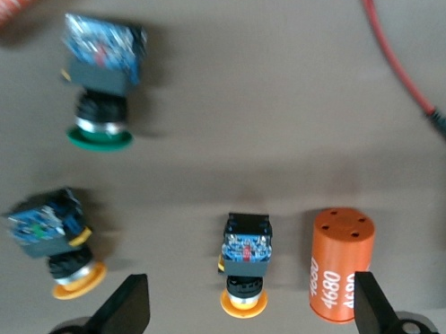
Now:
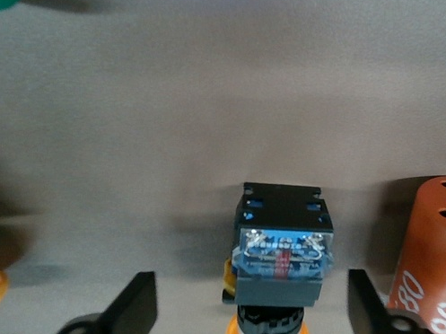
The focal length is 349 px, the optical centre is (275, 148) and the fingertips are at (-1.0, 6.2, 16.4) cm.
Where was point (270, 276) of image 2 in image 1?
[241, 259]
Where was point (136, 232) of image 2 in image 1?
[173, 239]
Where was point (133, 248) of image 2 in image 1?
[171, 248]
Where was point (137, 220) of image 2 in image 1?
[174, 233]
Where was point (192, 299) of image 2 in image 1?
[202, 278]
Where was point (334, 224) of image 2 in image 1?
[273, 233]
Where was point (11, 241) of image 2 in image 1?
[107, 245]
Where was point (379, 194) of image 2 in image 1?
[301, 218]
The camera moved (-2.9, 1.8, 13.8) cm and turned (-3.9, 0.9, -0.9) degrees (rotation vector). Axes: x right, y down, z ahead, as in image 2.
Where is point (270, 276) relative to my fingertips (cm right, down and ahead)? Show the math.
In image 1: (241, 259)
Lens distortion: small
With the camera's turn undone = (241, 259) rotated by (3.9, -0.9, 0.9) degrees = (235, 233)
Parallax in y = 233 - 276 = -43 px
Pixels from centre = 233 - 148 = 85 px
Depth = (focal length × move down - pixels from centre × move ahead) / parallax = (349 × 1.8 - 85 × 13.8) / (-43) = (628.2 - 1173) / (-43) = -544.8 / (-43) = 12.7 cm
Right of the camera = (x - centre x) × depth / focal length = (270 - 275) × 12.7 / 349 = -0.2 cm
Down from the camera = (y - centre y) × depth / focal length = (276 - 148) × 12.7 / 349 = 4.7 cm
Offset = (right, down, depth) - fingertips = (-0.2, 4.7, 12.7) - (-1.0, 6.2, 16.4) = (0.8, -1.5, -3.7) cm
Would the fingertips close on that exact spot? no
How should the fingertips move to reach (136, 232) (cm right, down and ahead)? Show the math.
In image 1: (173, 239)
Lens distortion: small
With the camera's turn undone = (173, 239) rotated by (3.9, -0.9, 0.9) degrees = (167, 213)
Parallax in x = 167 - 136 = 31 px
Pixels from centre = 167 - 275 = -108 px
Depth = (focal length × move right - pixels from centre × move ahead) / parallax = (349 × (-2.9) - (-108) × 13.8) / 31 = (-1012.1 - (-1490.4)) / 31 = 478.3 / 31 = 15.4 cm
Right of the camera = (x - centre x) × depth / focal length = (136 - 275) × 15.4 / 349 = -6.1 cm
Down from the camera = (y - centre y) × depth / focal length = (232 - 148) × 15.4 / 349 = 3.7 cm
Offset = (right, down, depth) - fingertips = (-6.1, 3.7, 15.4) - (-1.0, 6.2, 16.4) = (-5.1, -2.5, -1.0) cm
Would the fingertips close on that exact spot? no
